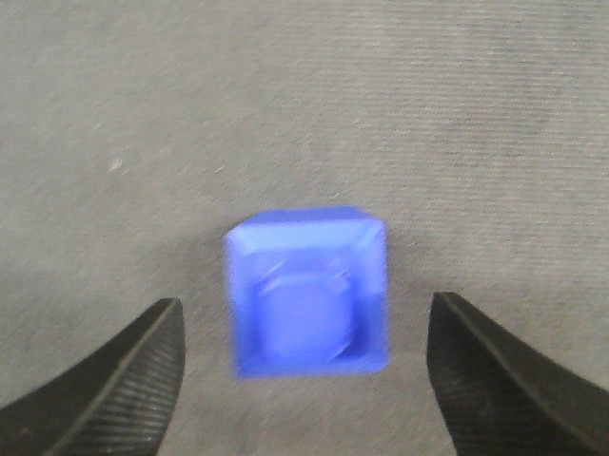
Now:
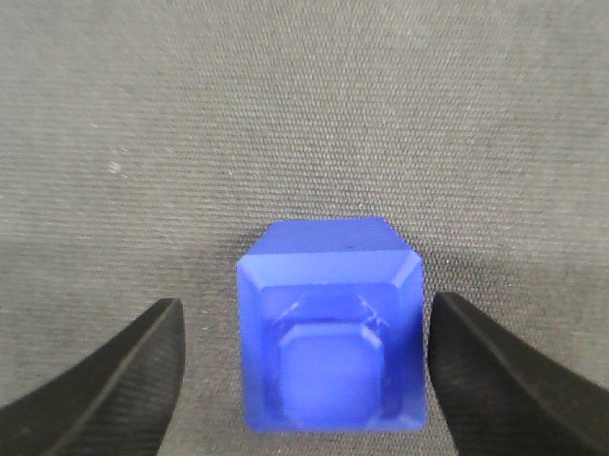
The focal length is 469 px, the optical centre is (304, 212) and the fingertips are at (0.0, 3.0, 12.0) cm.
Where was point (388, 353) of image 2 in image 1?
[356, 302]
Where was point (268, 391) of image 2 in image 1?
[254, 340]
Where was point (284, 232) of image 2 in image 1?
[269, 214]
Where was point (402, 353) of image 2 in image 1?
[368, 302]
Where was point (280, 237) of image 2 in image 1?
[266, 216]
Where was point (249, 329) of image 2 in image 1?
[240, 287]
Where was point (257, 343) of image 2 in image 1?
[246, 298]
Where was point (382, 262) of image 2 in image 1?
[352, 228]
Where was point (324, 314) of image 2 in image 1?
[302, 271]
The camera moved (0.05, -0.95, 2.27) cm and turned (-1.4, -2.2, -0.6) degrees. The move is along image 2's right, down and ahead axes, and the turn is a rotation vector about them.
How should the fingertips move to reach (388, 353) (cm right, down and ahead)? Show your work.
Match in image 1: (356, 302)
Lens distortion: small
Corrected for the turn = (356, 302) rotated by (1.4, 2.2, 0.6) degrees = (373, 291)
Shift in y = 291 - 353 = -62 px
Pixels from centre = 291 - 212 = 79 px
Depth = (focal length * move down - pixels from centre * move ahead) / shift = (469 * (-0.95) - 79 * 2.27) / (-62) = (-445.55 - 179.33) / (-62) = -624.88 / (-62) = 10.1 cm
Right of the camera = (x - centre x) * depth / focal length = (388 - 304) * 10.1 / 469 = 1.8 cm
Down from the camera = (y - centre y) * depth / focal length = (353 - 212) * 10.1 / 469 = 3.0 cm
From the fingertips = (right, down, depth) - fingertips = (1.8, 3.0, 10.1) - (0.0, 3.0, 12.0) = (1.8, 0.0, -1.9) cm
Between the fingers? yes
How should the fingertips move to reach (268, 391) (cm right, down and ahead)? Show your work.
Match in image 1: (254, 340)
Lens distortion: small
Corrected for the turn = (254, 340) rotated by (1.4, 2.2, 0.6) degrees = (271, 327)
Shift in y = 327 - 391 = -64 px
Pixels from centre = 327 - 212 = 115 px
Depth = (focal length * move down - pixels from centre * move ahead) / shift = (469 * (-0.95) - 115 * 2.27) / (-64) = (-445.55 - 261.05) / (-64) = -706.6 / (-64) = 11.0 cm
Right of the camera = (x - centre x) * depth / focal length = (268 - 304) * 11.0 / 469 = -0.8 cm
Down from the camera = (y - centre y) * depth / focal length = (391 - 212) * 11.0 / 469 = 4.2 cm
From the fingertips = (right, down, depth) - fingertips = (-0.8, 4.2, 11.0) - (0.0, 3.0, 12.0) = (-0.8, 1.2, -1.0) cm
Between the fingers? yes
